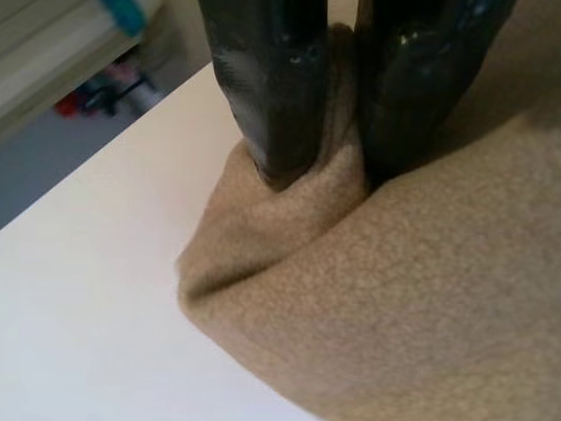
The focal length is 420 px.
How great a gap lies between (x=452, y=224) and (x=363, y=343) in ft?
0.078

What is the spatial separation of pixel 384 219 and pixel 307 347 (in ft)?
0.085

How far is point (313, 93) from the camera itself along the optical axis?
0.203ft

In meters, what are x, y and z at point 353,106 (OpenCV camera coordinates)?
(0.012, -0.017, 0.070)

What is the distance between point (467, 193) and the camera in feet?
0.203

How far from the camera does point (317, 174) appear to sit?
7.1cm

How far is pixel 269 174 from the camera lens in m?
0.075

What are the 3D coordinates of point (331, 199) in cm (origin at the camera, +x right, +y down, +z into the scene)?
(0.9, -0.2, 7.1)

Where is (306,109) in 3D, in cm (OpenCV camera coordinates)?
(0.4, -1.5, 6.4)

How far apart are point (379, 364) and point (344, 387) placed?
10mm

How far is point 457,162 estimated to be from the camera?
65 millimetres

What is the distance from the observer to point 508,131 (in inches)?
2.42

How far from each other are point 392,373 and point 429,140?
0.126 ft

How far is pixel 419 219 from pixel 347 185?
13mm

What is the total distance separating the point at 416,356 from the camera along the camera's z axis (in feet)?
0.213

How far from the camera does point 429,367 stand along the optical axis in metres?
0.065

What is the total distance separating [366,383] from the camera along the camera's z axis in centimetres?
7.2
